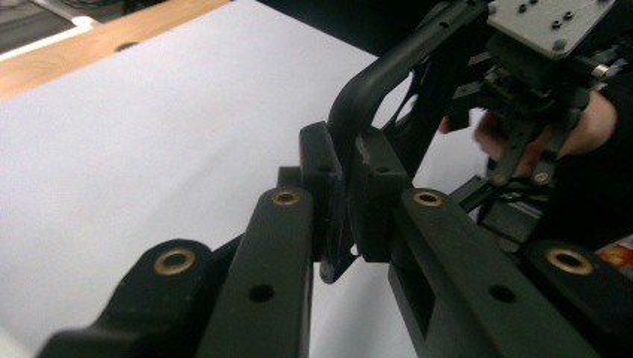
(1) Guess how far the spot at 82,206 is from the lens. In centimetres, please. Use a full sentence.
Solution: Looking through the camera, the spot at 82,206 is about 28.2 centimetres away.
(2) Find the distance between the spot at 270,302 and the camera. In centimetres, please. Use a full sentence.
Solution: The spot at 270,302 has a depth from the camera of 5.4 centimetres.
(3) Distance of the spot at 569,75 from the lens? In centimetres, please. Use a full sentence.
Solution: The spot at 569,75 lies at roughly 19.7 centimetres from the camera.
